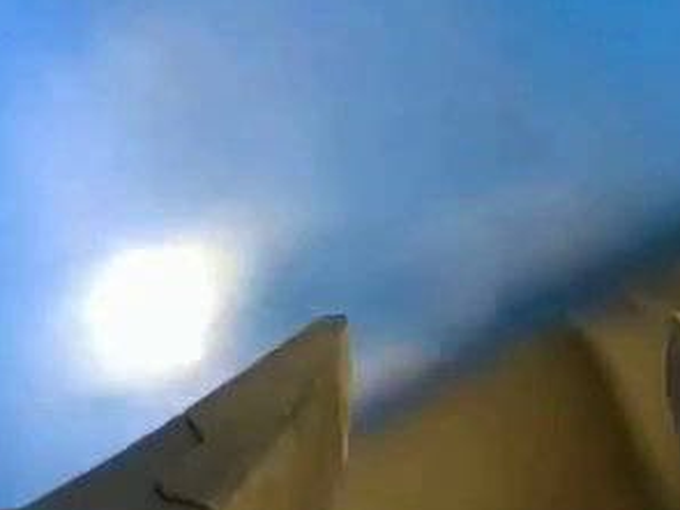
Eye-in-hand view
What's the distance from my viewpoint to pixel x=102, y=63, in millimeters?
Its depth is about 280 millimeters.
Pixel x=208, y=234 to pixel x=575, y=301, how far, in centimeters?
Just about 13.7 centimeters.
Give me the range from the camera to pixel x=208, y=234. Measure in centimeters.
Its depth is about 27.7 centimeters.
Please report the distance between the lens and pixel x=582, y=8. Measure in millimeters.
About 282 millimeters from the camera.
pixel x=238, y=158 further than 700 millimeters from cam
Nope.
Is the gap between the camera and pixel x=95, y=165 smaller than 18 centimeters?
Nope.
